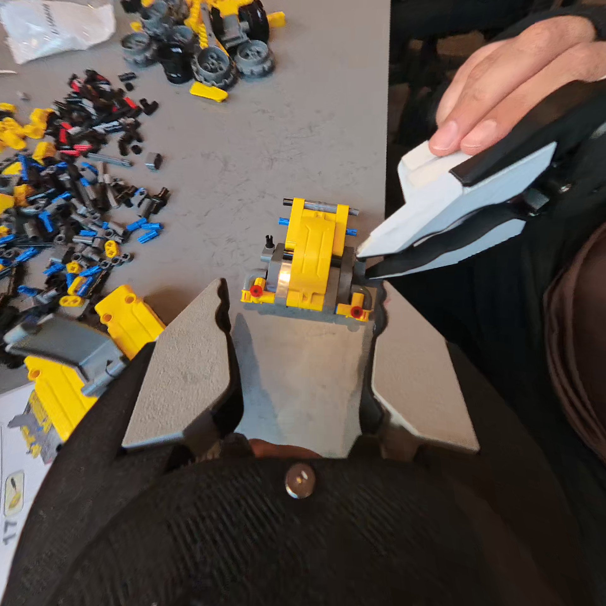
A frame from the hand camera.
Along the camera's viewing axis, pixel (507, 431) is 6 centimeters out.
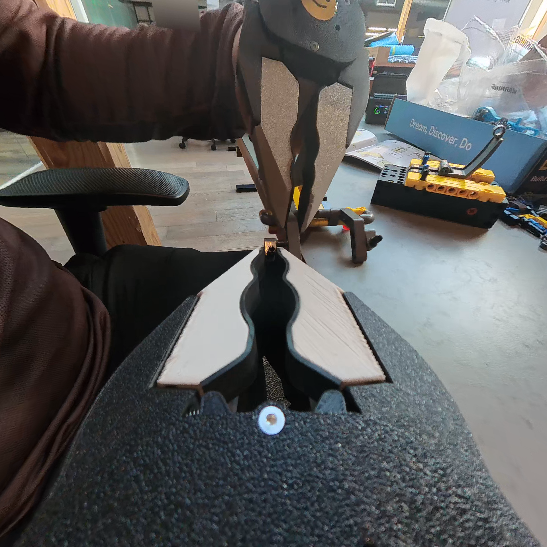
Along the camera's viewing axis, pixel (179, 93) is 22 centimeters out.
